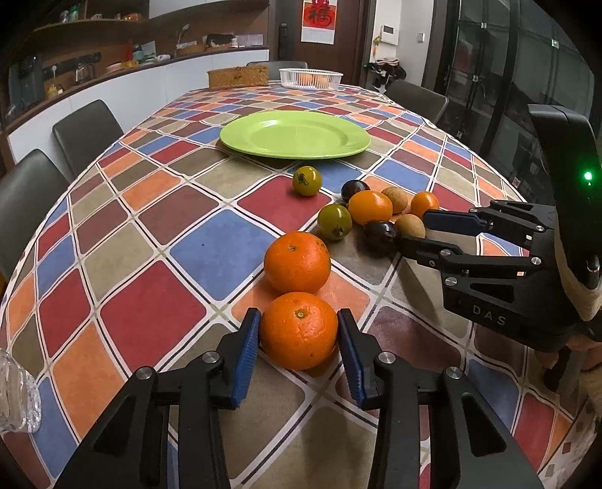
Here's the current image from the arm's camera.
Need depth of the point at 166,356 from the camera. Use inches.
4.5
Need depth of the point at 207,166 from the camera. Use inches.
10.2
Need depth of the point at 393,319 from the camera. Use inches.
5.5
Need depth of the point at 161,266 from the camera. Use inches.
6.2
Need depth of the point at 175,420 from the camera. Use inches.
3.5
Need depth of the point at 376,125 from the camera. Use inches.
16.6
